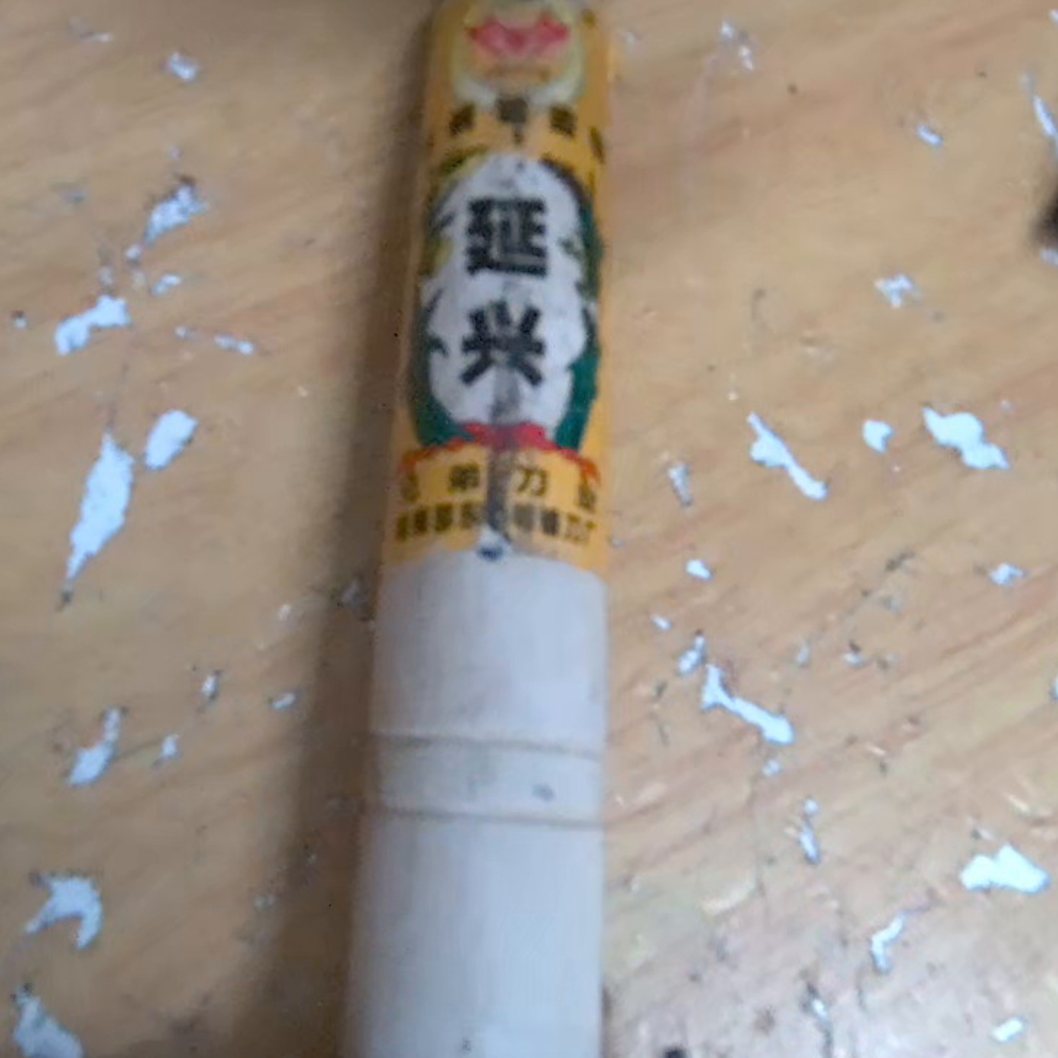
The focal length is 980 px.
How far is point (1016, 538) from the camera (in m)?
0.121
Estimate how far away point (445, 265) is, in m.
0.098
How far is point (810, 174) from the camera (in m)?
0.126
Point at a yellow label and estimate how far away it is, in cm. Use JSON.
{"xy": [497, 392], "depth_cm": 9.3}
